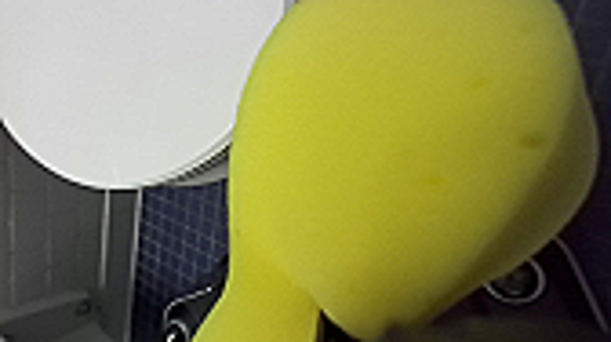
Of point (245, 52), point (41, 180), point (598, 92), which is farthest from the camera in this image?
point (41, 180)

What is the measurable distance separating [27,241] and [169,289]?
0.400 m

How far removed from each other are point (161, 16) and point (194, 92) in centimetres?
6.8

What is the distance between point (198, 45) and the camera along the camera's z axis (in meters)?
0.232

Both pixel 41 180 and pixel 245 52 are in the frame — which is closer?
pixel 245 52

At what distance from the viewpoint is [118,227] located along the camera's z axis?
1.013 metres

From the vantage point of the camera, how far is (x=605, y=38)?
1.580ft

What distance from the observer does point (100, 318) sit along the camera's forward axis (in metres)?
1.038

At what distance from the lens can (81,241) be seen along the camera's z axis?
3.032 ft

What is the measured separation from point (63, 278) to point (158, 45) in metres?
0.951

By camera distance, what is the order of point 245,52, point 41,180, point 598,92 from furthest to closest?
point 41,180, point 598,92, point 245,52

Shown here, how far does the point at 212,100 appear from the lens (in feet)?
0.765

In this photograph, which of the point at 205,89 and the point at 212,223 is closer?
the point at 205,89

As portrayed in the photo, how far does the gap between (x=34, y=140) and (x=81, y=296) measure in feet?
2.546

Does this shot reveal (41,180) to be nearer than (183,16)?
No

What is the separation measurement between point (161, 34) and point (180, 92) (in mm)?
49

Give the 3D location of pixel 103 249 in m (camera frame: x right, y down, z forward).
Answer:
(-0.606, 0.236, 0.991)

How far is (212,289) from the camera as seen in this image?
551 millimetres

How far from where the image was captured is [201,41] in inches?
9.07

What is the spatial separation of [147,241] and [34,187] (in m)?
0.358

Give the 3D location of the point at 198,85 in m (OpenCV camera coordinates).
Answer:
(-0.074, -0.066, 0.238)

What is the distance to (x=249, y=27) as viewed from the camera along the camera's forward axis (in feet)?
0.701

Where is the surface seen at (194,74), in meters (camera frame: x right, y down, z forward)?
(-0.077, -0.075, 0.238)
